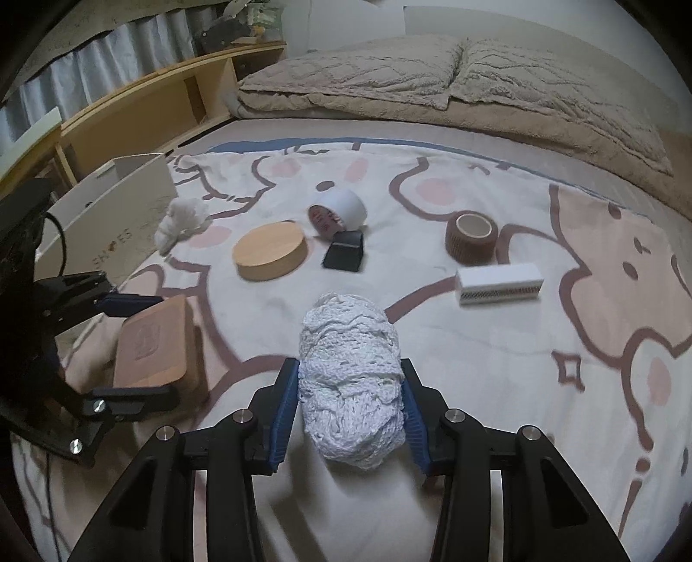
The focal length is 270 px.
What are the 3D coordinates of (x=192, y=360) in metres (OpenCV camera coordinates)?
(-0.090, 0.036, 0.132)

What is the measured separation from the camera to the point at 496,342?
0.475 ft

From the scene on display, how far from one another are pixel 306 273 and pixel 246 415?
14.2 centimetres

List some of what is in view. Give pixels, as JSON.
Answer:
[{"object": "white cardboard box", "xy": [113, 216]}, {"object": "wooden shelf", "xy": [152, 104]}]

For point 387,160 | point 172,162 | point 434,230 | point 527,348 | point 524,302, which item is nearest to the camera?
point 527,348

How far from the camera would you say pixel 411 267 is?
0.649 feet

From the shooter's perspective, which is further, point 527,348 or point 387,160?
point 387,160

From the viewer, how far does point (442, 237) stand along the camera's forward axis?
214 mm

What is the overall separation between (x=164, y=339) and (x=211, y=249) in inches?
5.59

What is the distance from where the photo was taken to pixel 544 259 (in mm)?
178

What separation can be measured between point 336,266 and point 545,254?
180 mm

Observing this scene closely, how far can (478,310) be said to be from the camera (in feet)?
0.534

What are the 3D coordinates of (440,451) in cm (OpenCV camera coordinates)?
(2.7, 4.5, 6.5)

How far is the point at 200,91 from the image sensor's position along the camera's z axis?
765 mm

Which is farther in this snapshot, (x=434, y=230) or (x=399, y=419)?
(x=434, y=230)

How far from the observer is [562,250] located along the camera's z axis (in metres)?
0.181

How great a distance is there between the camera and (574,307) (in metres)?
0.144

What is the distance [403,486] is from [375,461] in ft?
0.106
